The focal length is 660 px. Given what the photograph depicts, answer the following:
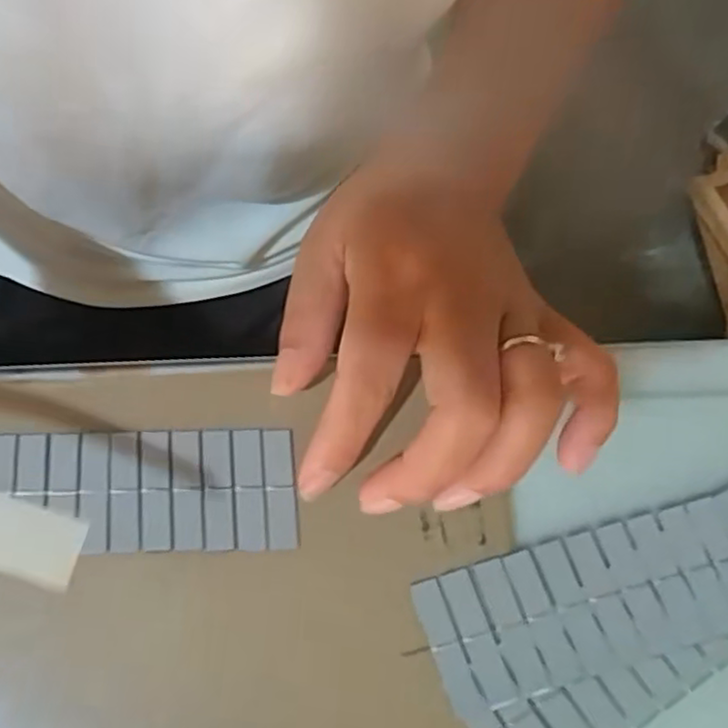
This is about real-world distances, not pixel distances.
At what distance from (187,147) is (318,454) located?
14.8 centimetres

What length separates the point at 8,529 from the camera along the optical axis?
0.501 feet

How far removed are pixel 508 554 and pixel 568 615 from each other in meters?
0.024

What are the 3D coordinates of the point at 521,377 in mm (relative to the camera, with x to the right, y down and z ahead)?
(43, 3, 209)

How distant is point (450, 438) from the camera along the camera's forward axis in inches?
7.95

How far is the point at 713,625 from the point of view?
241 mm

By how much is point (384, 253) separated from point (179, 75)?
100mm

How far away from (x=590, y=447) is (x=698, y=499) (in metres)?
0.048

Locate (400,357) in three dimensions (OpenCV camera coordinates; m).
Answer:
(0.009, -0.003, 0.213)

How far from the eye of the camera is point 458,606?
0.745 ft

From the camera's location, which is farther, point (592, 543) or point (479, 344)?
point (592, 543)

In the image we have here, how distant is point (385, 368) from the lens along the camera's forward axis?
0.691ft

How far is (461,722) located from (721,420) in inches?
5.49

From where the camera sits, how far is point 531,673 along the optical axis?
0.225 m

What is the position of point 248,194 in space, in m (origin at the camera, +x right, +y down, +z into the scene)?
(-0.061, -0.087, 0.327)

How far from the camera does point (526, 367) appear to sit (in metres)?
0.210

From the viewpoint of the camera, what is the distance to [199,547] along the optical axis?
0.710 feet

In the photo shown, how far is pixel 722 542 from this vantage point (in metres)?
0.246

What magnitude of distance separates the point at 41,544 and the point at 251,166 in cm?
20.2
